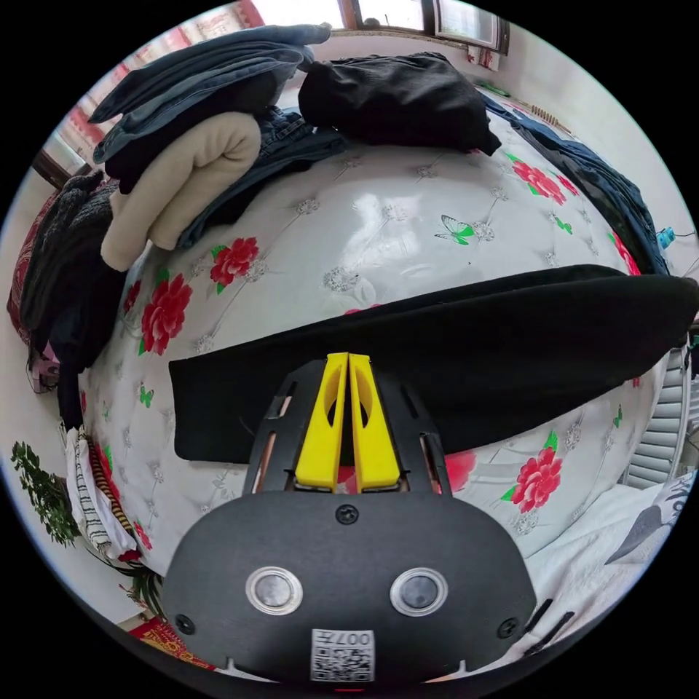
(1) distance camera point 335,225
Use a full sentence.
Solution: Seen from the camera, point 335,225 lies at a depth of 21.7 centimetres.
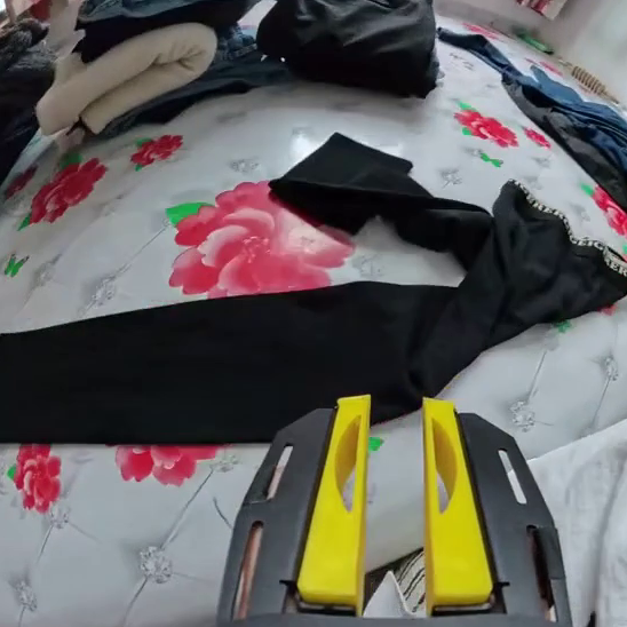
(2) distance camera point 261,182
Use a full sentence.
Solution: Seen from the camera, point 261,182 lies at a depth of 40.0 centimetres.
